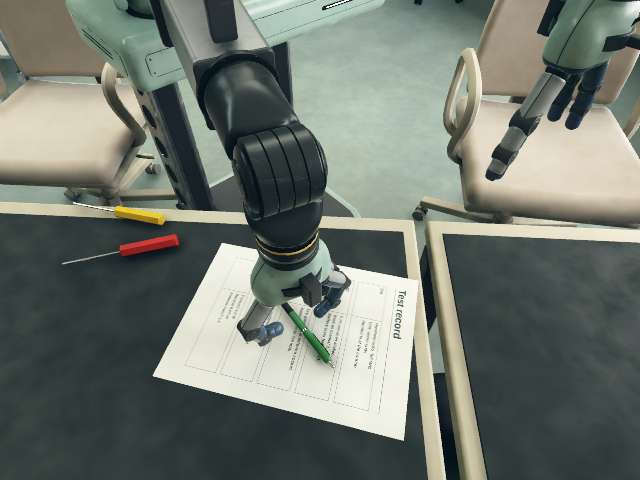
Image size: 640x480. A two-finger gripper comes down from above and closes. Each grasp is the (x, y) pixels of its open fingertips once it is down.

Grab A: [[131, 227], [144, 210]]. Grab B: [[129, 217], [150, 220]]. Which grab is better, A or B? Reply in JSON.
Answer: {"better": "A", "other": "too_narrow"}

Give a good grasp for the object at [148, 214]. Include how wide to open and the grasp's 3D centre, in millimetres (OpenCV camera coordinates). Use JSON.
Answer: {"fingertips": [[132, 229], [142, 209]], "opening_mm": 44, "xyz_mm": [-292, -34, 610]}

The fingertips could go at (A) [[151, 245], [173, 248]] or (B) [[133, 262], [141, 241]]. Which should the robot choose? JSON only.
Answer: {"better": "B", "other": "too_narrow"}

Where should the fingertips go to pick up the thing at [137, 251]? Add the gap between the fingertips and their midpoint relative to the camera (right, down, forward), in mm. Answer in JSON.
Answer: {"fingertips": [[127, 240], [128, 268]], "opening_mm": 55, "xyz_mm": [-285, 21, 565]}

